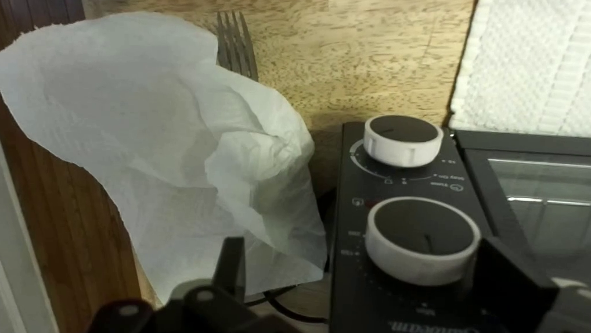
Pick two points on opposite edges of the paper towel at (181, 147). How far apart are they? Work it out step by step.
Actual size: about 23.7 cm
Edge pixels: (79, 23), (292, 283)
Size in the image = sqrt((292 - 79)^2 + (283 - 23)^2) = 336 px
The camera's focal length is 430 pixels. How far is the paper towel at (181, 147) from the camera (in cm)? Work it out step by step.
Depth = focal length * actual size / size in the image = 430 * 23.7 / 336 = 30.3 cm
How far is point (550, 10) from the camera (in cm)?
25.9
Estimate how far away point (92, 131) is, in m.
0.299
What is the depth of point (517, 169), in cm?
24.9
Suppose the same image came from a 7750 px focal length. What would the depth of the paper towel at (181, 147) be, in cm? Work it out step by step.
Depth = focal length * actual size / size in the image = 7750 * 23.7 / 336 = 546.7 cm
